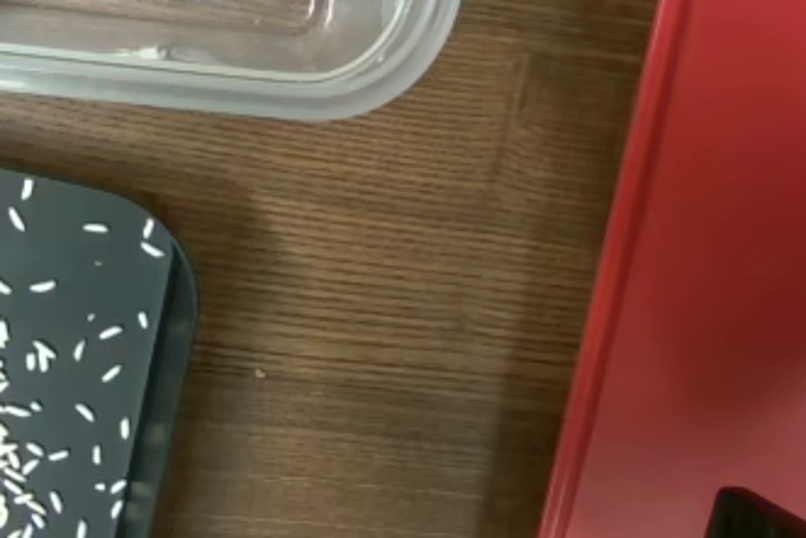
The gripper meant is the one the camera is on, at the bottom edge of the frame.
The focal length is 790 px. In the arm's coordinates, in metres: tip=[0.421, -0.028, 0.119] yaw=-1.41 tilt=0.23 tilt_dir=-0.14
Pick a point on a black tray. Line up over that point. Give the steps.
Black tray: pixel (118, 271)
Spot straight below the gripper: (291, 263)
Error right in the image ≈ -0.047 m
Error up in the image ≈ -0.002 m
Image right, in the arm's axes = (cos(yaw), sin(yaw)) = (cos(-1.41), sin(-1.41)) = (0.160, -0.987)
Image up, in the arm's axes = (-sin(yaw), cos(yaw)) = (0.987, 0.160)
Move = error right × image right + error up × image up = -0.047 × (0.160, -0.987) + (-0.002) × (0.987, 0.160) = (-0.009, 0.046) m
Target = tip + move = (0.421, -0.028) + (-0.009, 0.046) = (0.412, 0.018) m
Distance to move = √((-0.009)² + 0.046²) = 0.047 m
Lined up before moving (within 0.02 m)? 0.047 ≥ 0.02, so no
